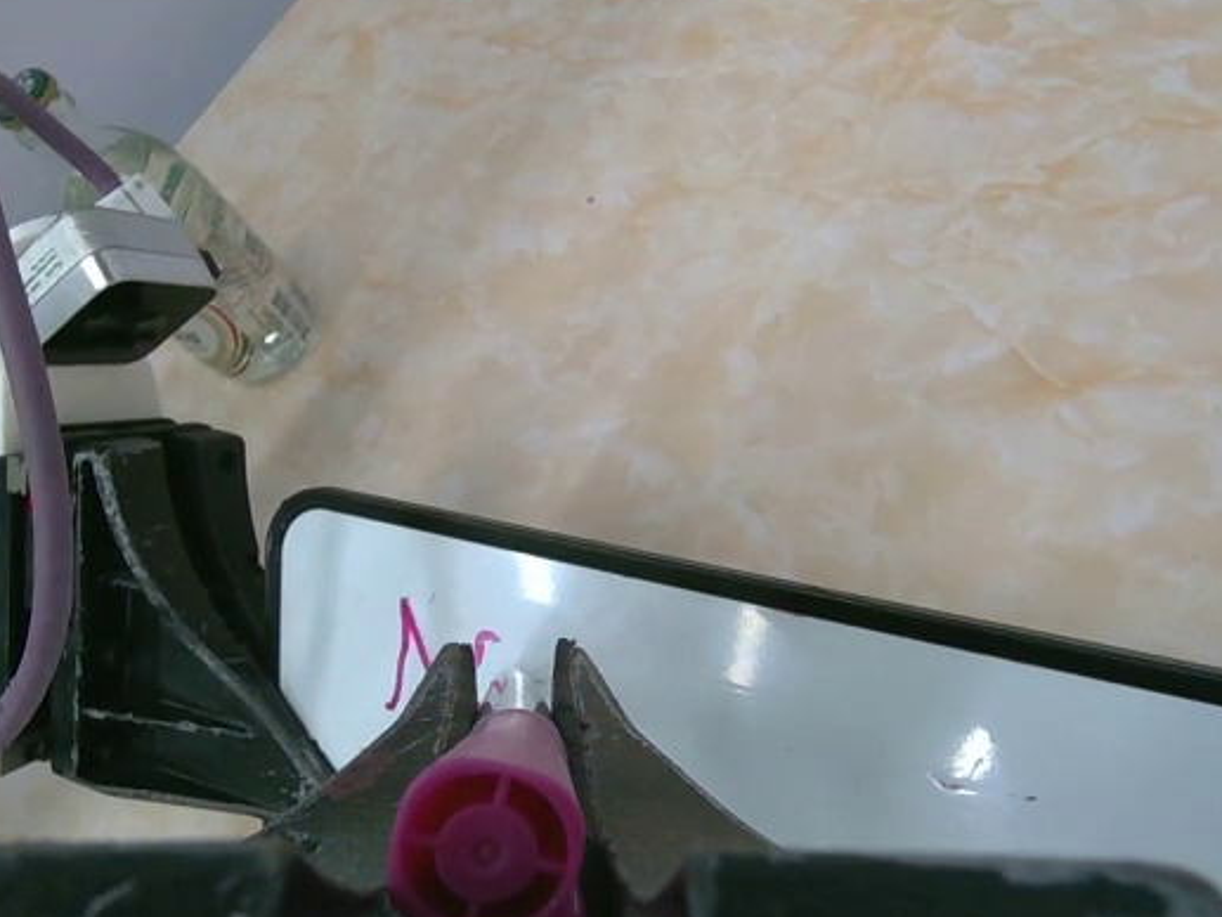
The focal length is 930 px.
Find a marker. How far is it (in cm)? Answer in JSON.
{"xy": [483, 852], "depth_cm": 7.2}
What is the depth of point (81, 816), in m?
0.412
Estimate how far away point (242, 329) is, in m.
0.451
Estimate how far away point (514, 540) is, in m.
0.216
